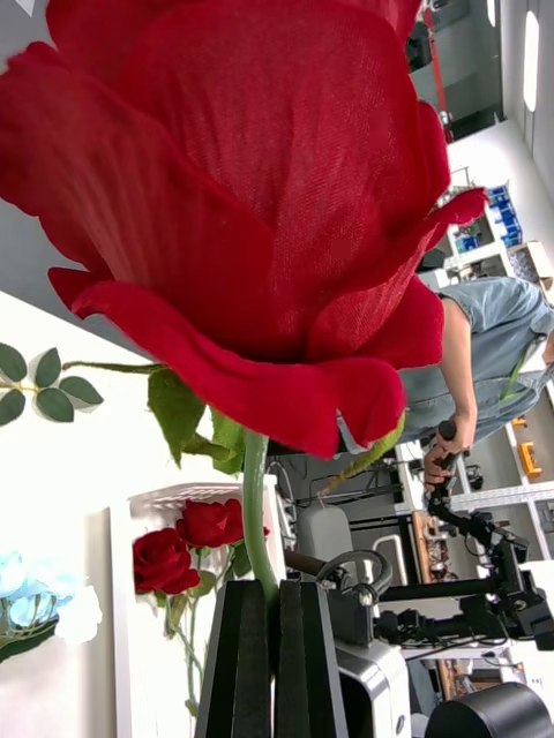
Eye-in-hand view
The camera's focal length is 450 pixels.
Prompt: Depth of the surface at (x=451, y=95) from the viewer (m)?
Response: Approx. 5.969 m

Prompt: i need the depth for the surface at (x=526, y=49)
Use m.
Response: Approx. 4.843 m

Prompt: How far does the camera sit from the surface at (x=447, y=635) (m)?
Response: Approx. 0.866 m

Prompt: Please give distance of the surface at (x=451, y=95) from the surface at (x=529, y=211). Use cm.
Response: Approx. 205.3 cm

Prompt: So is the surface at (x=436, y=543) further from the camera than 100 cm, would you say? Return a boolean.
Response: True

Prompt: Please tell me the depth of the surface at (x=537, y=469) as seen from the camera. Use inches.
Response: Approx. 191.7 in

